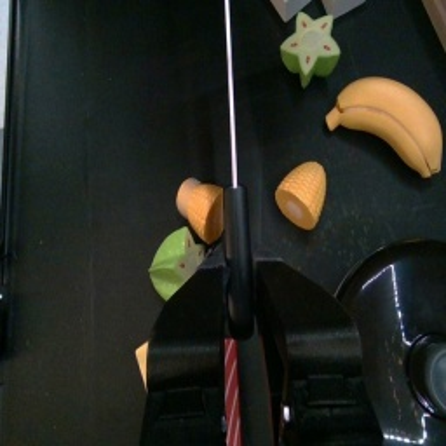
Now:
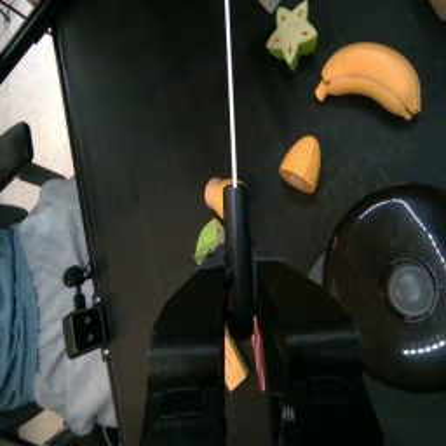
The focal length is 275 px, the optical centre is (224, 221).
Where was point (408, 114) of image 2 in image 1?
[428, 170]
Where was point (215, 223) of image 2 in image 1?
[185, 233]
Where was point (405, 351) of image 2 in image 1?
out of view
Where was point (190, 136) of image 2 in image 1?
[168, 124]
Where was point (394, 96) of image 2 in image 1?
[417, 146]
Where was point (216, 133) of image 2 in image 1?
[202, 130]
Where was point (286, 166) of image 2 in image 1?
[288, 187]
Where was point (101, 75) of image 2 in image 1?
[68, 22]
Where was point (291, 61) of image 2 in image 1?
[307, 73]
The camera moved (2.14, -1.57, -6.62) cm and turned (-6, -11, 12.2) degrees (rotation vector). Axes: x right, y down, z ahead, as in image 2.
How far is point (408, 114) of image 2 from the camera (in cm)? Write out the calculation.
In image 1: (428, 170)
Lens distortion: small, but non-square pixels can throw off triangulation
Estimated depth ≈ 23.7 cm
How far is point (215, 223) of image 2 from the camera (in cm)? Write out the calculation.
In image 1: (185, 233)
Lens distortion: small
With the camera's turn undone = (185, 233) rotated by (6, 11, -12.2) degrees = (238, 207)
Shift in x = 238 - 215 = 23 px
Pixels from centre = 238 - 224 = 14 px
Depth = (focal length · move right - pixels from centre · move ahead) / shift = (275 · 2.14 - 14 · (-6.62)) / 23 = (588.5 - (-92.68)) / 23 = 681.18 / 23 = 29.6 cm
